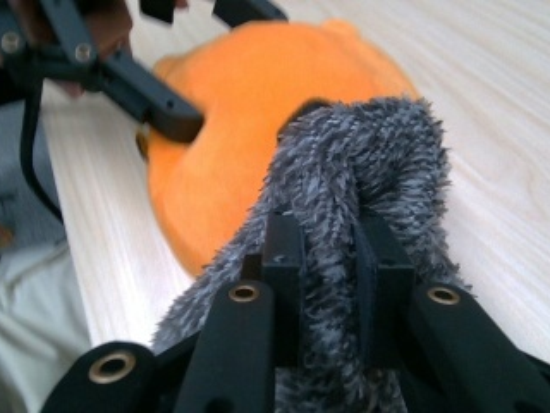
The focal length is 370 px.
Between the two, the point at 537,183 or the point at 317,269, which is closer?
the point at 317,269

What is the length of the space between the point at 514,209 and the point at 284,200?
16.2 centimetres

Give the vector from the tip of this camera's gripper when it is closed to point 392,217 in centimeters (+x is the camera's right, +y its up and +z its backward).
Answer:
(1.8, 0.4, 1.7)

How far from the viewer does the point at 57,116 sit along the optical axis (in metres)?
0.304

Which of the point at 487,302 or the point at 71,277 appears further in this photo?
the point at 71,277

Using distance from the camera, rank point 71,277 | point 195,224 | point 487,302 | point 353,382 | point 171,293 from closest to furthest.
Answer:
point 353,382
point 195,224
point 487,302
point 171,293
point 71,277

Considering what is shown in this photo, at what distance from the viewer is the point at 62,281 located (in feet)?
1.084

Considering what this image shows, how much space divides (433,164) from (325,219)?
0.037 m

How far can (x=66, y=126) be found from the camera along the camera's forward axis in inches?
11.61

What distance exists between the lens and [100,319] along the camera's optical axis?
7.77 inches

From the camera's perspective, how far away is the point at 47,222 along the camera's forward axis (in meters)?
1.133

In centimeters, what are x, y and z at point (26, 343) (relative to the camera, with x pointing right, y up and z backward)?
(-18.9, -10.4, -28.7)

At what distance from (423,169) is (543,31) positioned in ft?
0.877

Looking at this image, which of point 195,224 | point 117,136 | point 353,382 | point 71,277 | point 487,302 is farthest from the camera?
point 71,277

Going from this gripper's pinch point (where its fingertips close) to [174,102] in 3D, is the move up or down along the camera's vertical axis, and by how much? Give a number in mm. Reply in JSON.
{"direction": "up", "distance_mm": 47}

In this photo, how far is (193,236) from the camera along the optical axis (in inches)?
4.90

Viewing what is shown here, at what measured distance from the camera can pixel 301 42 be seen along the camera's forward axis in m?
0.155

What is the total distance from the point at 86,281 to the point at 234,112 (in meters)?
0.139

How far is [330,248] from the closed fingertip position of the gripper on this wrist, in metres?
0.026

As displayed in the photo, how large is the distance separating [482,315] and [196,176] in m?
0.097

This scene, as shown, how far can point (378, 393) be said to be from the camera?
8.1cm

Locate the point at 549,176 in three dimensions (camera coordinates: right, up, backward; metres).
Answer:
(0.154, 0.017, -0.204)

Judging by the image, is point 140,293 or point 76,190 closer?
point 140,293

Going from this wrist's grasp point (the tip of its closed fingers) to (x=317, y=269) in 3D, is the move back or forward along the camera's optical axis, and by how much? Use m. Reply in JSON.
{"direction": "back", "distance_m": 0.027}

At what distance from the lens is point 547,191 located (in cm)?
19.9

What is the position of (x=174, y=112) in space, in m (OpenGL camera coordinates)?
(-0.038, 0.036, -0.143)

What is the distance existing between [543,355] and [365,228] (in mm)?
132
